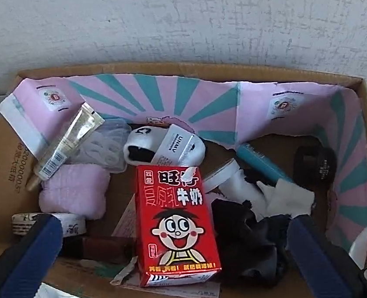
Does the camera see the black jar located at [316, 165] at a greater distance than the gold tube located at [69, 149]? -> nope
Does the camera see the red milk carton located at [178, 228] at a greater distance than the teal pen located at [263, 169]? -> nope
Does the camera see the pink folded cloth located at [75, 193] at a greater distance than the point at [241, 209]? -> yep
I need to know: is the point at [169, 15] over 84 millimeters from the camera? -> yep
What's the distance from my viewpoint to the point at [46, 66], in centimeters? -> around 23.9 centimeters
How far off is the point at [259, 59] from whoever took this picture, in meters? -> around 0.200 meters
